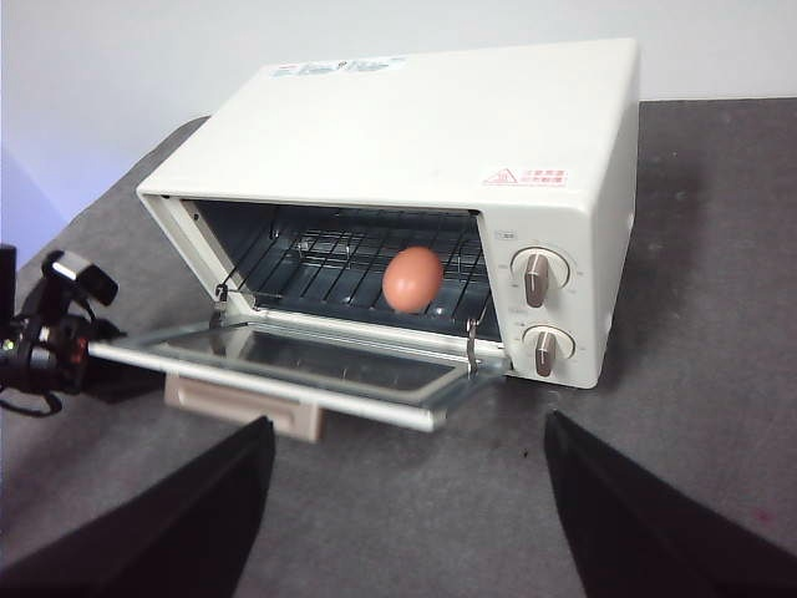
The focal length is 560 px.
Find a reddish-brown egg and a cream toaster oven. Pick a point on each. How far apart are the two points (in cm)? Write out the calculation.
Reddish-brown egg: pixel (411, 278), depth ≈ 41.8 cm
Cream toaster oven: pixel (436, 125), depth ≈ 40.6 cm
Offset in the image plane ≈ 11.2 cm
Depth offset = 41.8 − 40.6 = 1.2 cm
Distance = √(offset in the image plane² + depth offset²) = √(11.2² + 1.2²) = 11.3 cm
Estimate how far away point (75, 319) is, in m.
0.500
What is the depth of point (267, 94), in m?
0.517
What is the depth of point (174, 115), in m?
0.981
